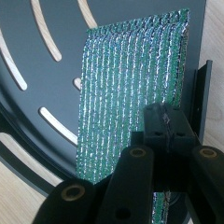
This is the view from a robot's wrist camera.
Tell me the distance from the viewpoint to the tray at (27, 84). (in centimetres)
The tray at (27, 84) sits about 18.9 cm away.
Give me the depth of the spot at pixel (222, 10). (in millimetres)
154 mm.
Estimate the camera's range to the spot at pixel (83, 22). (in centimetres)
Around 17.7 cm.
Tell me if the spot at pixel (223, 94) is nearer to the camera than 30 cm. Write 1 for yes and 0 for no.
1
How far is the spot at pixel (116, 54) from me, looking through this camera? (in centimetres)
Around 15.1 cm.
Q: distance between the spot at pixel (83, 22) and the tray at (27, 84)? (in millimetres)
That's roughly 72 mm.
